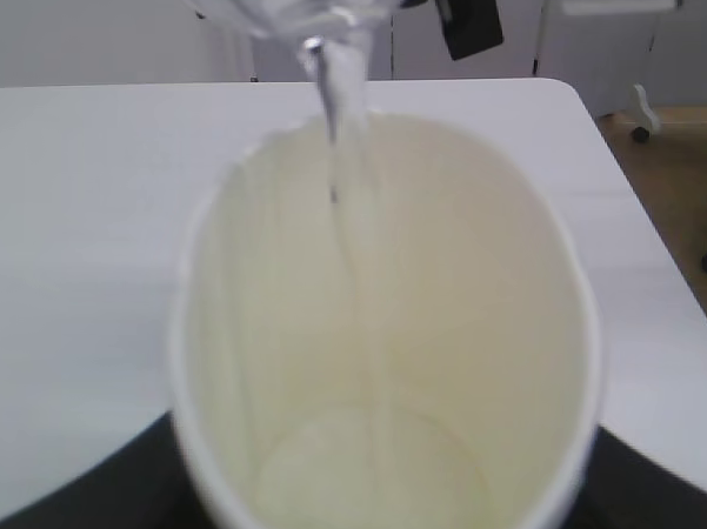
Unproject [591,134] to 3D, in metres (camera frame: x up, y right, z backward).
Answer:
(0.103, 0.188, -0.455)

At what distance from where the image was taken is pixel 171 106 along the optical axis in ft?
1.720

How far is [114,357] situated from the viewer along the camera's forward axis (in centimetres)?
30.3

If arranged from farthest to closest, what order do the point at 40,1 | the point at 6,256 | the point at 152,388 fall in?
the point at 40,1 → the point at 6,256 → the point at 152,388

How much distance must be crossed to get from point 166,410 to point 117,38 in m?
0.812

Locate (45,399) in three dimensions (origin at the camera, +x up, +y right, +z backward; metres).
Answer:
(-0.064, -0.147, -0.285)

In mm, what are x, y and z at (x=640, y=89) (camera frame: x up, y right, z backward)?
(550, 902, -1800)

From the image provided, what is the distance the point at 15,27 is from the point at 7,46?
3.0 centimetres

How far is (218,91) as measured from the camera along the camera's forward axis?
1.793 feet

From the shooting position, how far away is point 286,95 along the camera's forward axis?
0.532 metres

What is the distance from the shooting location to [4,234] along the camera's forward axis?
1.273 feet

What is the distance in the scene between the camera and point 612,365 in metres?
0.284

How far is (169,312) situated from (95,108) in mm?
295

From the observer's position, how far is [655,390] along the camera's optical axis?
0.272 metres

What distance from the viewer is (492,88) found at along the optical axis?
52.9cm

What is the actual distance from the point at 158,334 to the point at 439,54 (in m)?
1.525

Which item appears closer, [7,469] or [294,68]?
[7,469]

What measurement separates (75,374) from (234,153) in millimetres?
219

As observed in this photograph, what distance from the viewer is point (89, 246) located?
37.4cm

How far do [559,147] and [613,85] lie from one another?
5.173ft

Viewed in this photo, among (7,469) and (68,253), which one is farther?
(68,253)

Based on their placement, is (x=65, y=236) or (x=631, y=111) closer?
(x=65, y=236)

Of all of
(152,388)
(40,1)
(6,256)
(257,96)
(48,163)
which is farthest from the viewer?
(40,1)
